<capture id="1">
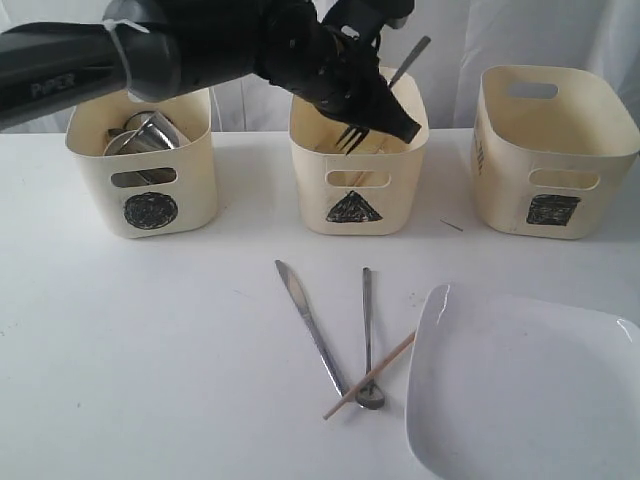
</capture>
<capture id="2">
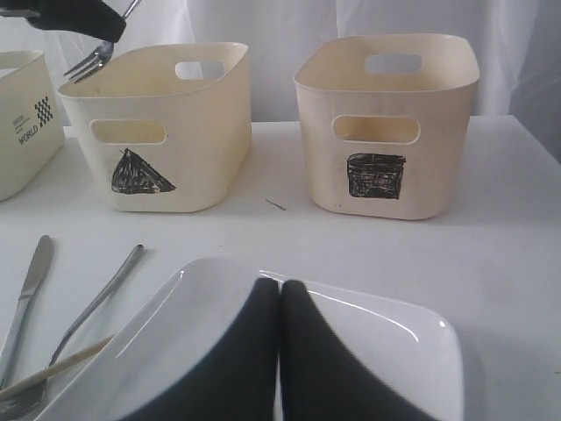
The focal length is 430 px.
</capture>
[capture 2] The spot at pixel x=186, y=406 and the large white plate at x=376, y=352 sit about 26 cm from each other.
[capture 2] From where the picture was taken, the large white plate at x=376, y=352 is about 30 cm away.
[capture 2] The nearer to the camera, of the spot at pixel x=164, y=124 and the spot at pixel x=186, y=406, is the spot at pixel x=186, y=406.
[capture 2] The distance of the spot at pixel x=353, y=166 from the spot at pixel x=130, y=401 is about 26 cm.
